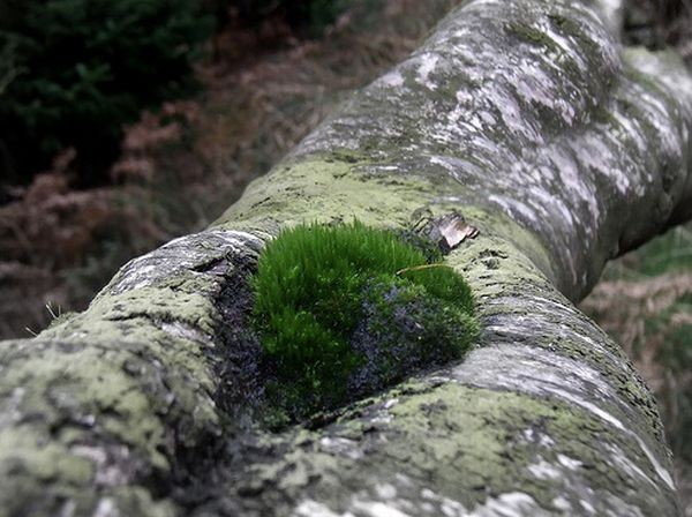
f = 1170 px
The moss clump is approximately 9.0 centimeters in width.
